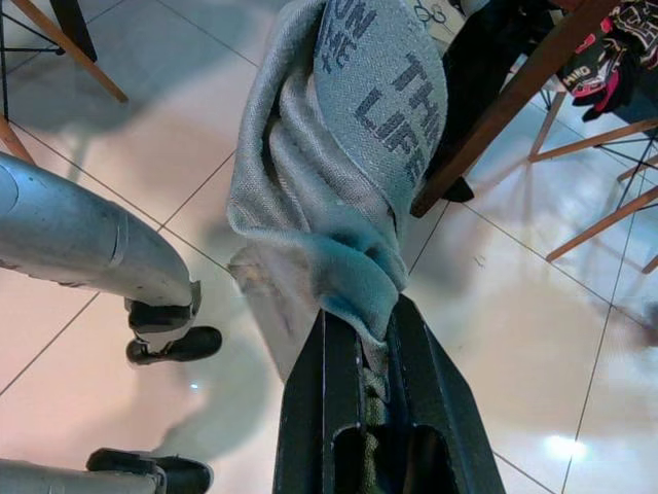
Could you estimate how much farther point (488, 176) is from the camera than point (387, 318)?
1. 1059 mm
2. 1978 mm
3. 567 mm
1
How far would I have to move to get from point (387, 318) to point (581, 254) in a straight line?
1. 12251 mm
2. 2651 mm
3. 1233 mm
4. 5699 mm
3
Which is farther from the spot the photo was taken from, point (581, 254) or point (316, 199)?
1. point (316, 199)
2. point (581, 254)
2
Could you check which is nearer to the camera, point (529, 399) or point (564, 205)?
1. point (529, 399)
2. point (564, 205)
1
